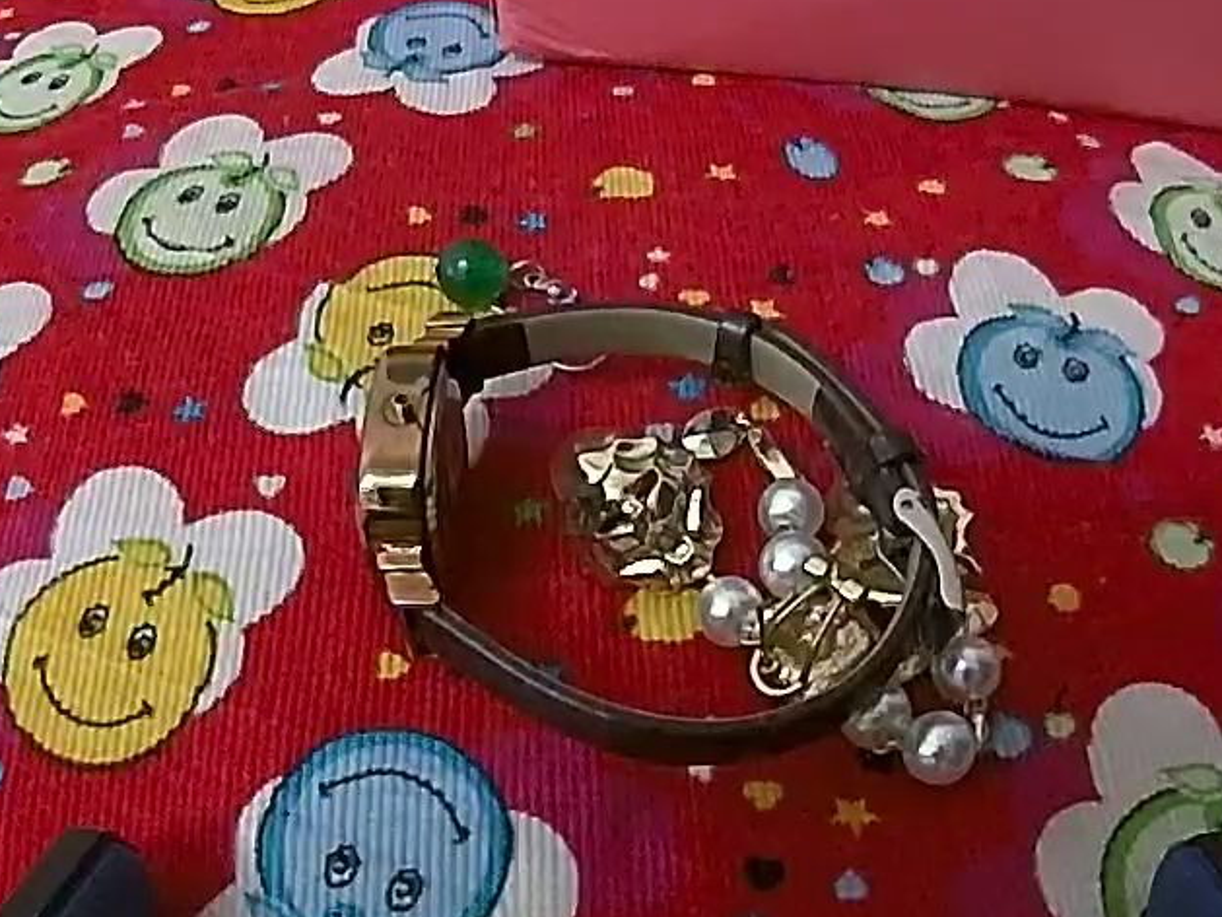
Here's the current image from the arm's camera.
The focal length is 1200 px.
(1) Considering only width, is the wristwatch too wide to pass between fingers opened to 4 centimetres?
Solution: yes
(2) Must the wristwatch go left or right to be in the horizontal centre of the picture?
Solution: right
